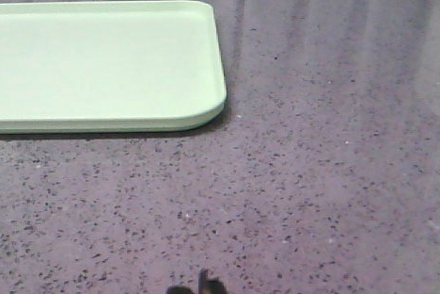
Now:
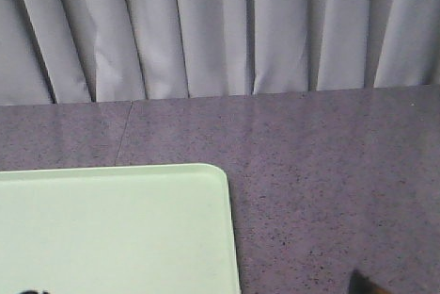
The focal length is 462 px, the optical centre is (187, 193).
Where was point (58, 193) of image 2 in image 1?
[20, 21]
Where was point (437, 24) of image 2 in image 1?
out of view
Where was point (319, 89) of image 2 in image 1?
out of view
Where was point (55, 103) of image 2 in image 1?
out of view
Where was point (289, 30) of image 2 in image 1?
out of view
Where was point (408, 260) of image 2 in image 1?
[418, 67]
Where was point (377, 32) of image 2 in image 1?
out of view
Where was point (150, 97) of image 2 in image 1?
out of view
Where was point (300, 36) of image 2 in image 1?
out of view
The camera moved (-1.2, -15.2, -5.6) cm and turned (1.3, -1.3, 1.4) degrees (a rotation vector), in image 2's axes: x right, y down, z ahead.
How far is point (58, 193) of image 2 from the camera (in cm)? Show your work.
In image 1: (20, 21)
Lens distortion: small
Corrected for the turn = (20, 21) rotated by (-1.3, 1.3, -1.4) degrees = (29, 38)
Parallax in y = 38 - 193 = -155 px
Pixels from centre = 38 - 193 = -155 px
Depth = (focal length × move down - pixels from centre × move ahead) / parallax = (462 × (-15.2) - (-155) × (-5.6)) / (-155) = (-7022.4 - 868) / (-155) = -7890.4 / (-155) = 50.9 cm
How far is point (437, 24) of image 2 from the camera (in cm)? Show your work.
In image 1: out of view, so can't triangulate
Depth ≈ 67.3 cm
